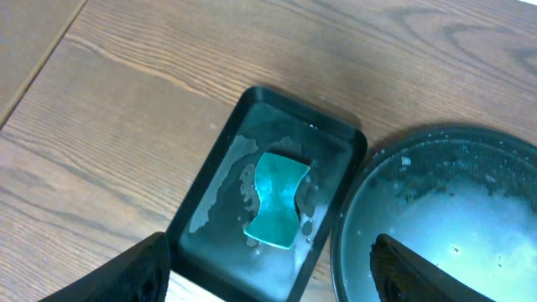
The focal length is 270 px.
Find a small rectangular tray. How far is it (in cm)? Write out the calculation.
Location: (248, 271)
Edges: (199, 172), (329, 231)
Apparent size = sqrt((329 - 199)**2 + (231 - 172)**2) = 143 px
True size ~ 19.8 cm
Depth = focal length * true size / apparent size = 270 * 19.8 / 143 = 37.4 cm
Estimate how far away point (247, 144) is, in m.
0.41
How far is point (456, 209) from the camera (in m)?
0.37
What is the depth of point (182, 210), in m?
0.37
